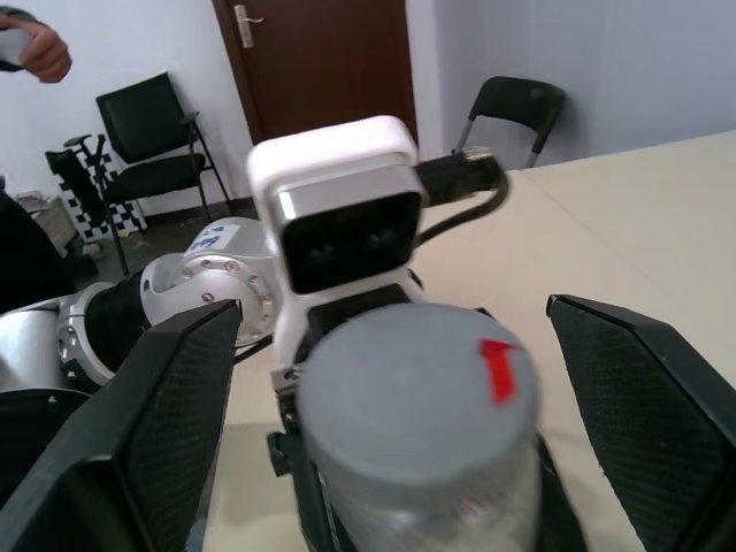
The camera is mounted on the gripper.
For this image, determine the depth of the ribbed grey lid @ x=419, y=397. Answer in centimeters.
7.8cm
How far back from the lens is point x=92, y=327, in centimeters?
22.7cm
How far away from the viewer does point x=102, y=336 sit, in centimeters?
22.6cm
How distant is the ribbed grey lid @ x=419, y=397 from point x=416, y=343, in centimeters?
1.4cm
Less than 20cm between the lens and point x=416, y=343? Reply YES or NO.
YES
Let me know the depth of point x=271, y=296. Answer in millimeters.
220mm
